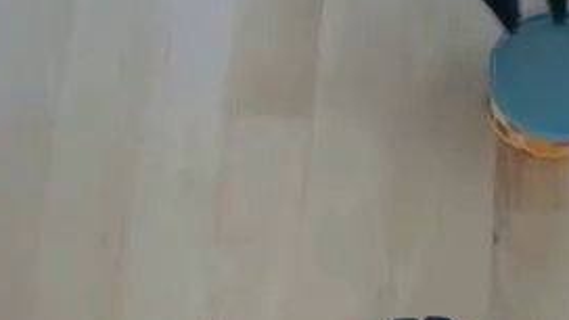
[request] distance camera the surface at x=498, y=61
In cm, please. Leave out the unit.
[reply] 31.2
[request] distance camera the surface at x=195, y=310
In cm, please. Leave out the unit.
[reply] 34.5
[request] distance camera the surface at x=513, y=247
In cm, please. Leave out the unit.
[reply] 31.9
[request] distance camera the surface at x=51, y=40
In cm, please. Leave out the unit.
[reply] 40.3
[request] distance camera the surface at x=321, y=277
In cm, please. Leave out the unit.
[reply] 33.6
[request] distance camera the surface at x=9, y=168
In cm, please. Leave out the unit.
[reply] 38.8
